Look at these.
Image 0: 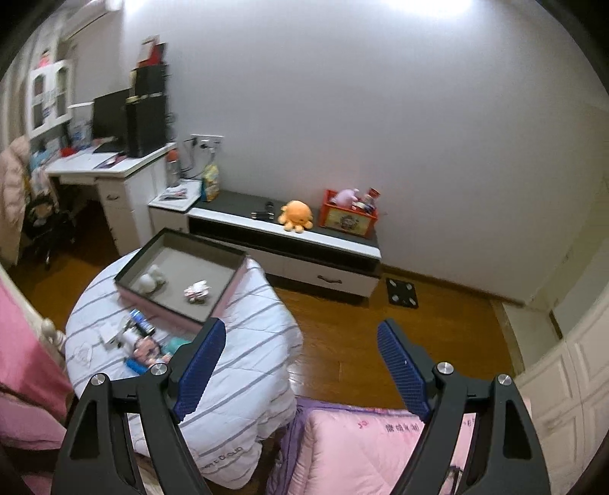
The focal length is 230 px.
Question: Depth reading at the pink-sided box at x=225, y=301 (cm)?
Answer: It's about 50.0 centimeters away.

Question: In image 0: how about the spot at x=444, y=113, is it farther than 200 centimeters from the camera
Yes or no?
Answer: No

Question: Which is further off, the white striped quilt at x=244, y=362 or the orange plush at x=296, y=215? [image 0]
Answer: the orange plush

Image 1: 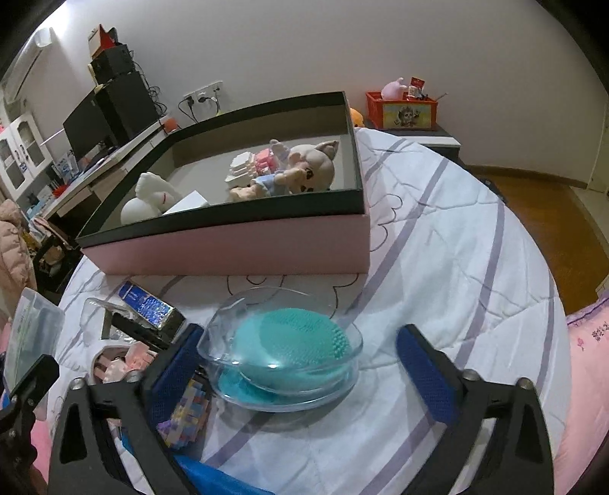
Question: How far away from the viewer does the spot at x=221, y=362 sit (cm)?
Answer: Roughly 9.1 centimeters from the viewpoint.

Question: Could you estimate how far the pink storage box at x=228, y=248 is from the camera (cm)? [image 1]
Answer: Approximately 13.7 centimeters.

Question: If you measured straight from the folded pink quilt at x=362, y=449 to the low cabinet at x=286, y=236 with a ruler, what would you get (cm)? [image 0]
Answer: ~108.1 centimeters

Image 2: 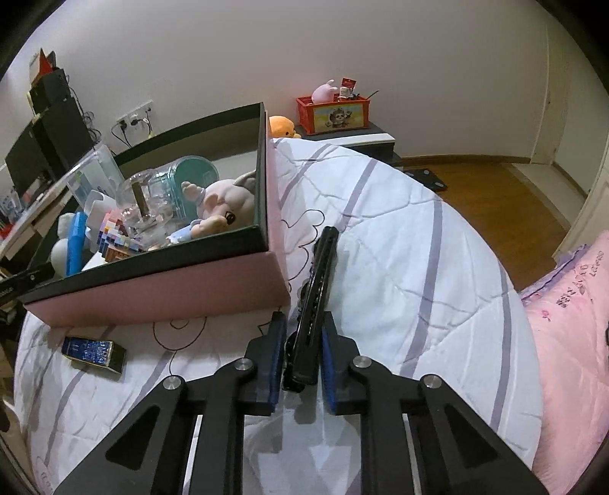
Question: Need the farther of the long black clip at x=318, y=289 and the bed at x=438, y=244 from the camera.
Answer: The bed is the farther one.

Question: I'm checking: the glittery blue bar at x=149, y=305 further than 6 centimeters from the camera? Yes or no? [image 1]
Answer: Yes

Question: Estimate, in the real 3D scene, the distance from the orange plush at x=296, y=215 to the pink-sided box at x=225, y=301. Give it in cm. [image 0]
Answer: My estimate is 87.7 centimeters.

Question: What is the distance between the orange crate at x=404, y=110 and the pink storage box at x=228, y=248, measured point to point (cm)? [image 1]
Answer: They're about 112.4 centimeters apart.

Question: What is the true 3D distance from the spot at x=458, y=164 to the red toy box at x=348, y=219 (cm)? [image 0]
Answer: roughly 87.2 centimeters

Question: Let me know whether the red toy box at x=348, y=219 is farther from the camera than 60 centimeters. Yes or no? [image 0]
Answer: Yes

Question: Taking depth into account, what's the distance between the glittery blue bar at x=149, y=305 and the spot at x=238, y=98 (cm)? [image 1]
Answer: roughly 128.1 centimeters

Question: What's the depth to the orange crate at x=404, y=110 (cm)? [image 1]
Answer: 85.1 centimeters or so.

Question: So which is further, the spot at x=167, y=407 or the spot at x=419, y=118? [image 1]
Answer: The spot at x=419, y=118 is further away.

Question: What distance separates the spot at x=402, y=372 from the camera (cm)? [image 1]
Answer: The depth is 9.7 centimeters.

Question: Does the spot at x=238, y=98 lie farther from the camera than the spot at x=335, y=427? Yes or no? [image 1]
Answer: Yes

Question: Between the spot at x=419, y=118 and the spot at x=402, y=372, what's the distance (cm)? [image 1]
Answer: 118.2 centimeters

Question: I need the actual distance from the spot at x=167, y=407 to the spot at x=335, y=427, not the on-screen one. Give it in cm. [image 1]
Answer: Straight line: 7.3 centimeters.

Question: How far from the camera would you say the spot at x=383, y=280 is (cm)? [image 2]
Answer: About 13.0 centimeters.

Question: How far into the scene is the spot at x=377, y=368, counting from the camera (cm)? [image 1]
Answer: It's about 10.2 centimeters away.

